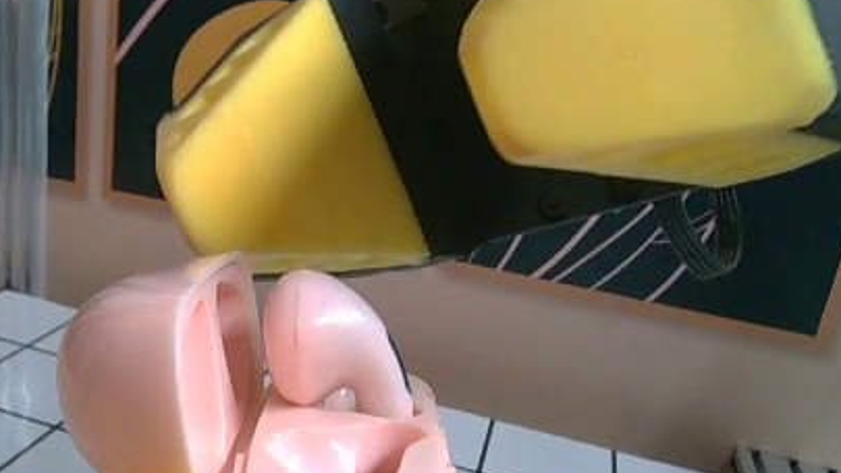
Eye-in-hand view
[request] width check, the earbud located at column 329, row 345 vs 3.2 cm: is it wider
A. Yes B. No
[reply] B
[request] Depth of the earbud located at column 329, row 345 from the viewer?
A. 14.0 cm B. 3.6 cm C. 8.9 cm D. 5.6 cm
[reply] C
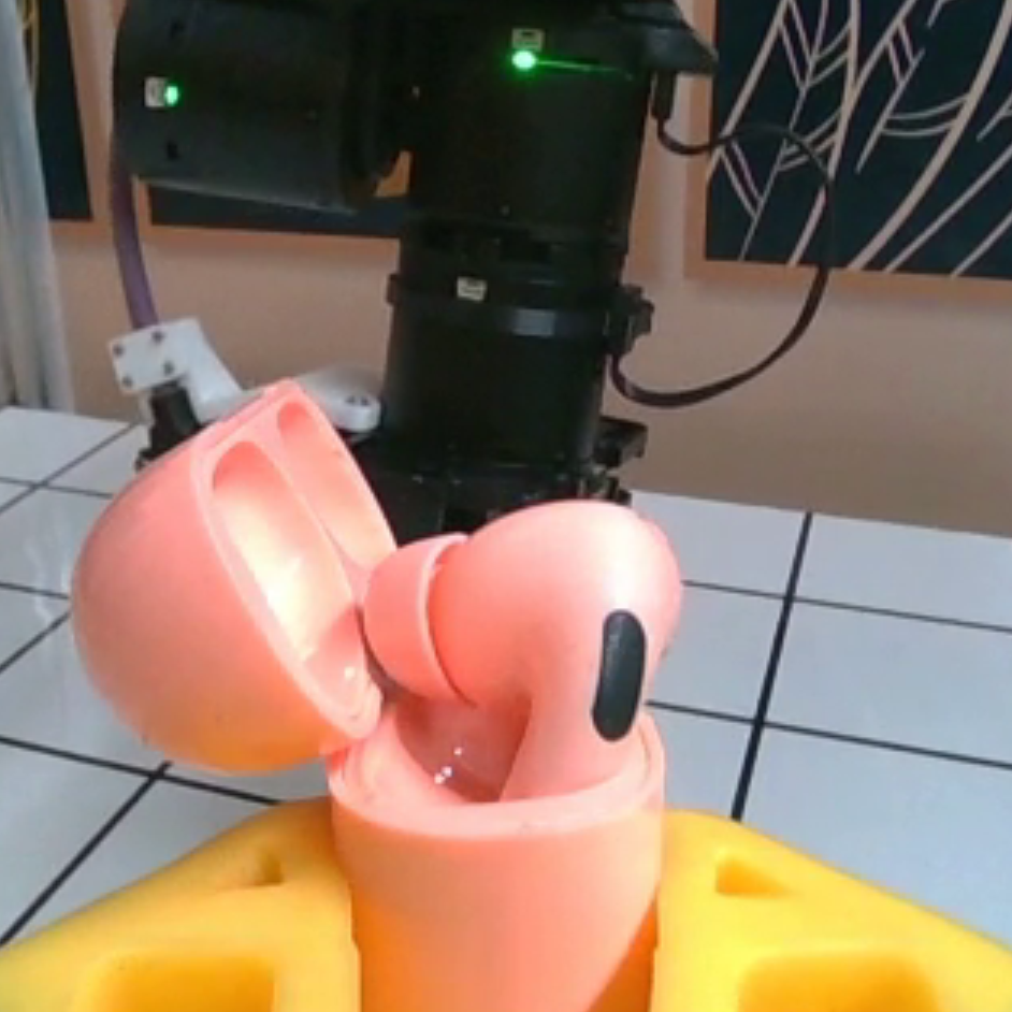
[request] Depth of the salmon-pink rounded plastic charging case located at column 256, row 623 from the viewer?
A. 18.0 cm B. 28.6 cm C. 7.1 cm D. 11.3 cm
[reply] C
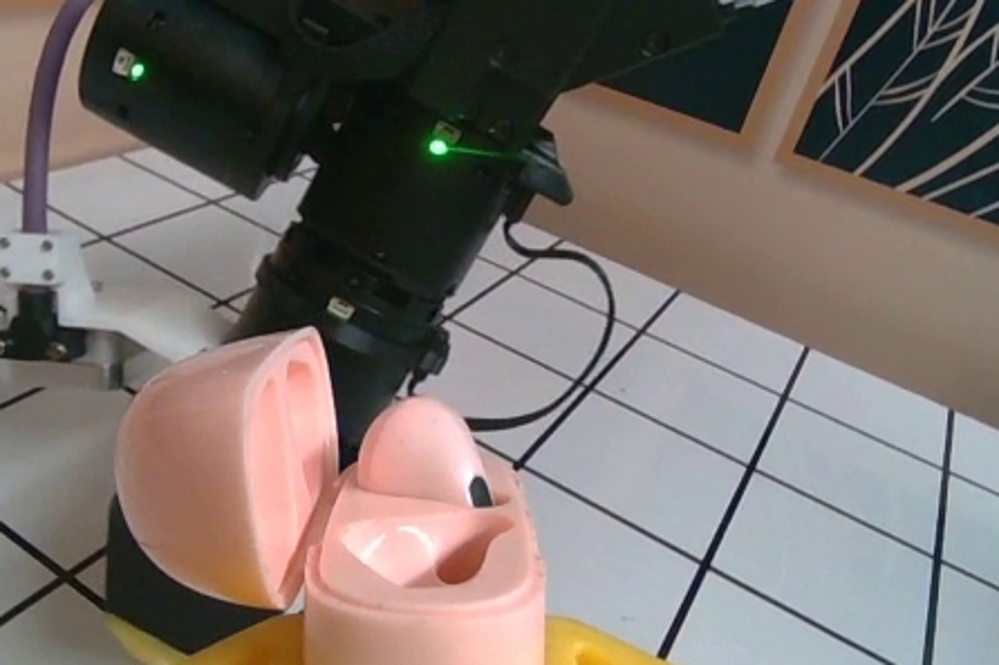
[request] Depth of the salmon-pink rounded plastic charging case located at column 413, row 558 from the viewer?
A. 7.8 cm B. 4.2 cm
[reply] A
